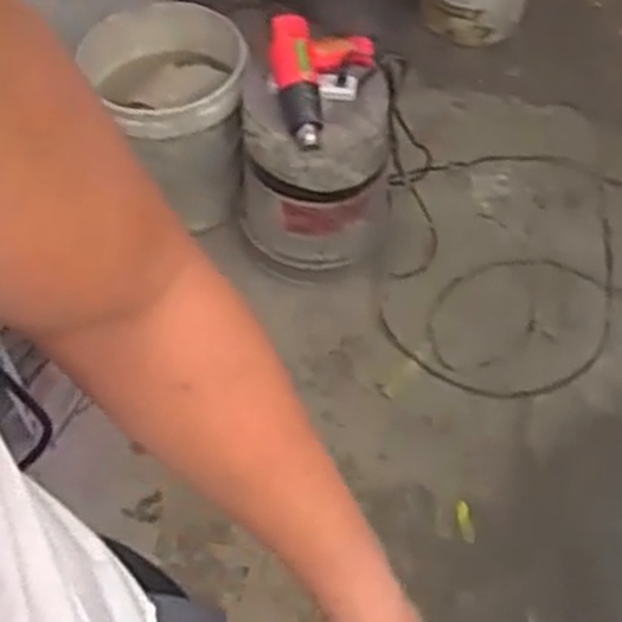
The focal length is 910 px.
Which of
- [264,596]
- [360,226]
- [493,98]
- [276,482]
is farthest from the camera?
[493,98]

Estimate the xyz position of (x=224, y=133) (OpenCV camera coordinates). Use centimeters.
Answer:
(-15.4, -32.0, 162.9)

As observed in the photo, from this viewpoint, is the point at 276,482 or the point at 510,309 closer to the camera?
the point at 276,482

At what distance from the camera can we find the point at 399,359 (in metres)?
1.689

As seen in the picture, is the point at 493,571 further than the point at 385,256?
No

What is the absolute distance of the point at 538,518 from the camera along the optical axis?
5.070 ft

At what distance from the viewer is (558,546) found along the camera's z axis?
1515 millimetres

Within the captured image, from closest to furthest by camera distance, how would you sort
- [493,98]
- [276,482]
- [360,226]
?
[276,482]
[360,226]
[493,98]

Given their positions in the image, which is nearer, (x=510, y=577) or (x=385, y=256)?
(x=510, y=577)

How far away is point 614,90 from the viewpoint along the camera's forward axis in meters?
2.132

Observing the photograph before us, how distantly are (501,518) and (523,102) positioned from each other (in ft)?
3.263

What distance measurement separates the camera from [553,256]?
1802 mm

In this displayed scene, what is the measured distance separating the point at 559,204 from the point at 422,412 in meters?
0.618

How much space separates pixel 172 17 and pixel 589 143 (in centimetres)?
97.8

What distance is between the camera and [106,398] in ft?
1.525

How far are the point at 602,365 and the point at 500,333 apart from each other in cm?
19.3

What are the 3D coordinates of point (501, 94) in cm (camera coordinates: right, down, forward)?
(45.2, -51.1, 208.8)

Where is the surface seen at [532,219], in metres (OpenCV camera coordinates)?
(0.458, -0.187, 1.852)

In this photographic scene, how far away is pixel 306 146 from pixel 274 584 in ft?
2.207

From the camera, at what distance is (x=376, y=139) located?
4.984ft

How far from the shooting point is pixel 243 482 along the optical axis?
0.495m

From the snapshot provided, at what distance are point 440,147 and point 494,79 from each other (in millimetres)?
230

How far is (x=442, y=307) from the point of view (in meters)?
1.762
